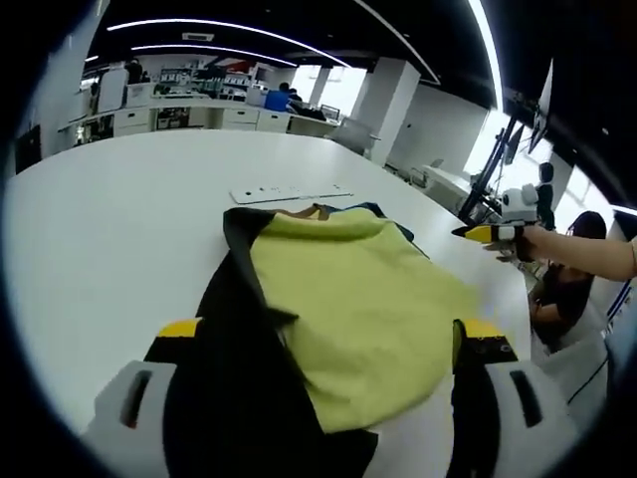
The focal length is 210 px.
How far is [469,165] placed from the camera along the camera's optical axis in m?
3.810

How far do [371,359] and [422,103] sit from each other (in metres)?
5.746

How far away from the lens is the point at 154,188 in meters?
0.274

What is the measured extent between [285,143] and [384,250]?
0.613m

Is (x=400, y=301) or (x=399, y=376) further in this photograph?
(x=400, y=301)

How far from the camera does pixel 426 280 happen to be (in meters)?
0.299

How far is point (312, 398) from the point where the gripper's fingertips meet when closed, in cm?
7.6

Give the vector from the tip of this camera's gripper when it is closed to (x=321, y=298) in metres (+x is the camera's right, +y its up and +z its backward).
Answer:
(-0.004, -0.019, -0.096)

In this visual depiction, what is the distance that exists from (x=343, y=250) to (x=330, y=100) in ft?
20.693

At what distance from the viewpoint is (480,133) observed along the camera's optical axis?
3429mm

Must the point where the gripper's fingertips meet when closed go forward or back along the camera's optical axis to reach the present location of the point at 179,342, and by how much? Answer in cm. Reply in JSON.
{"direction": "back", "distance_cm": 5.7}

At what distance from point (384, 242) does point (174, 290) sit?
1.051ft

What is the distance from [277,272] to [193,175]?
29.5 cm

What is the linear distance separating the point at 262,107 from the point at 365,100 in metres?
2.825

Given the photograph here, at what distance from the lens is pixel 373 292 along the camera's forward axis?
252mm

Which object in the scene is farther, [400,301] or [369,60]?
[369,60]

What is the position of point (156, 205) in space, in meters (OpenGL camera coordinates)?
(-0.269, 0.045, -0.245)

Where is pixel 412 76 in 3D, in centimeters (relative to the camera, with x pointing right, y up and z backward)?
(184.2, 345.7, -335.3)

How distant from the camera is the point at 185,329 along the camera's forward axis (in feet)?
0.253

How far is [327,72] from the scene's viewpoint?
201.51 inches

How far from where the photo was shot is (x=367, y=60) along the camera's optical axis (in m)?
3.985

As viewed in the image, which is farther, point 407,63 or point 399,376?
point 407,63

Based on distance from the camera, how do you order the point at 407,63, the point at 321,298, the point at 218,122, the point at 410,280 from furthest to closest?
1. the point at 407,63
2. the point at 218,122
3. the point at 410,280
4. the point at 321,298

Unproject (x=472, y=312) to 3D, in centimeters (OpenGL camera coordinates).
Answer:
(20.4, -11.0, -23.1)

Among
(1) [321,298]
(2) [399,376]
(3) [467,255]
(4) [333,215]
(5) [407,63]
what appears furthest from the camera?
(5) [407,63]

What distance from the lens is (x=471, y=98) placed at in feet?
10.701

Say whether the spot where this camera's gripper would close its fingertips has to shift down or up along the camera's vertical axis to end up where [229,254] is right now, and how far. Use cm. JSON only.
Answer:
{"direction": "up", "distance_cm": 2.7}
